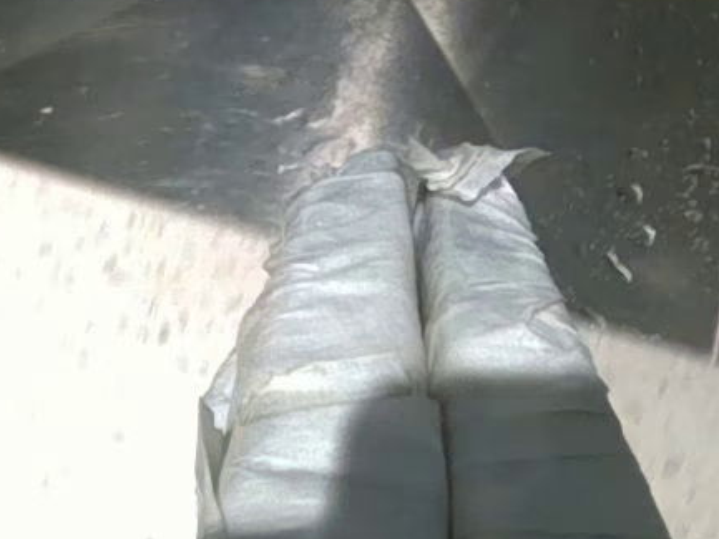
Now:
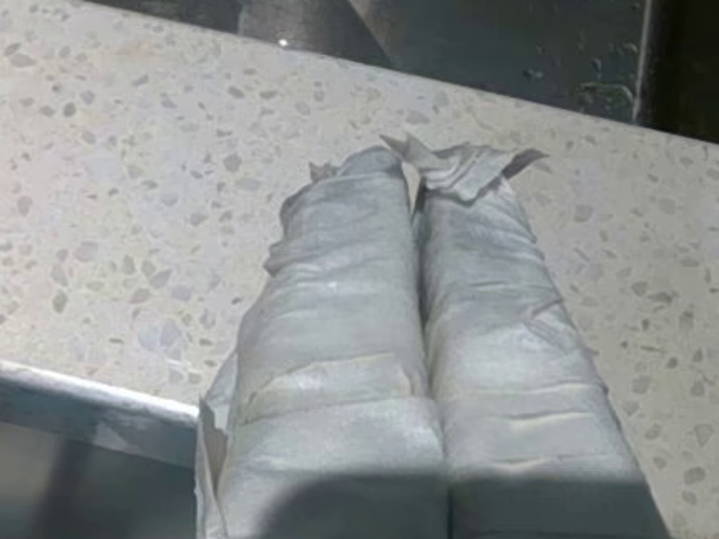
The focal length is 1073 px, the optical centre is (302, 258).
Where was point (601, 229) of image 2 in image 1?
[691, 484]
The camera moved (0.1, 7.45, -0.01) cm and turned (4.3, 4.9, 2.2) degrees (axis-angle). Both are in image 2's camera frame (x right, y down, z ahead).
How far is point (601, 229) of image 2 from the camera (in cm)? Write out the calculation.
In image 1: (691, 484)
Lens distortion: small
Without the rotation = (691, 484) rotated by (-4.3, -4.9, -2.2) degrees = (606, 549)
Parallax in y = 549 − 229 = 320 px
Pixels from centre = 549 − 258 = 291 px
Depth = (focal length × move down − pixels from centre × move ahead) / parallax = (1073 × 7.45 − 291 × (-0.01)) / 320 = (7993.85 − (-2.91)) / 320 = 7996.76 / 320 = 25.0 cm
